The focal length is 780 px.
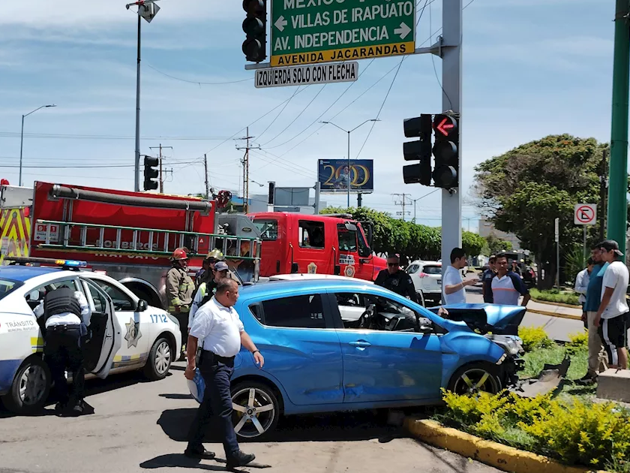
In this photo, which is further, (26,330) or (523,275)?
(523,275)

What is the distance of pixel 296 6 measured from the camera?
1215 centimetres

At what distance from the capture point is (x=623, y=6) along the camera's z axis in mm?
10483

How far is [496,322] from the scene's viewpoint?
10200mm

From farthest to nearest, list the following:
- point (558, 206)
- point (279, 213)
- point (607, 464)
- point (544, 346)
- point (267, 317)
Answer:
point (558, 206) > point (279, 213) > point (544, 346) > point (267, 317) > point (607, 464)

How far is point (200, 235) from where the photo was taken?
14.7 m

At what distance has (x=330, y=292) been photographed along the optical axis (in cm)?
784

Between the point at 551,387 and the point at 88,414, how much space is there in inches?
211

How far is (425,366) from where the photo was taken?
26.0 feet

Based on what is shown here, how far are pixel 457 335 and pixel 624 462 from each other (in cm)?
236

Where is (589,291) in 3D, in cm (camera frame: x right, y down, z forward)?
(342, 69, 979)

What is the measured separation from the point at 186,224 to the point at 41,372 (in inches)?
265

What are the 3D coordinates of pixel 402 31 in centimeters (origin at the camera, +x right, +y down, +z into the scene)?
(130, -305, 1158)

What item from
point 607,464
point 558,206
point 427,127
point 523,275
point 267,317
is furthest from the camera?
point 558,206

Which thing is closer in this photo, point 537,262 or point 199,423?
point 199,423

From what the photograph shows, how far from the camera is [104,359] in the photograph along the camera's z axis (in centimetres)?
873

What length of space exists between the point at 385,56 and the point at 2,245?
702cm

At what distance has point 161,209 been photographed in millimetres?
13999

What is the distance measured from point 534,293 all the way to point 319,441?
1124 inches

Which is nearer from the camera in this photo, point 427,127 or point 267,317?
point 267,317

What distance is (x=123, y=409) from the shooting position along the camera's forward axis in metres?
8.46

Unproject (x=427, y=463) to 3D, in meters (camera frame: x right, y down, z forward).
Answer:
(0.96, 1.95, 6.74)

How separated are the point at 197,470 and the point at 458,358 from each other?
10.1 ft
